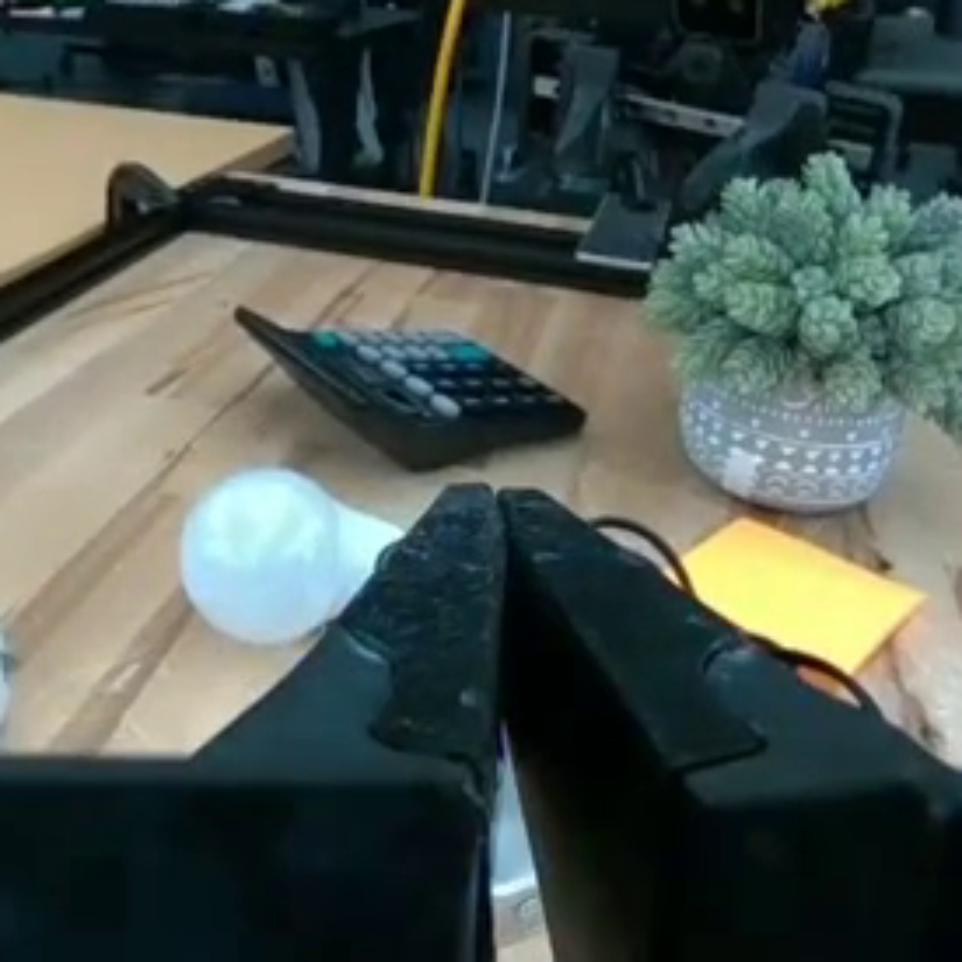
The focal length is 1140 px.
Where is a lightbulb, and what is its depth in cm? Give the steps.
Location: (274, 547)
Endpoints: (233, 634), (317, 484)
Span in pixels = √((317 − 233)² + (634 − 484)²) = 172 px
Real span ≈ 5.5 cm
Depth = focal length × real span / span in pixels = 1140 × 5.5 / 172 = 36.5 cm
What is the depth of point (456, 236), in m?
0.771
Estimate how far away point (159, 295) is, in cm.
67.3
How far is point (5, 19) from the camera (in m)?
2.569
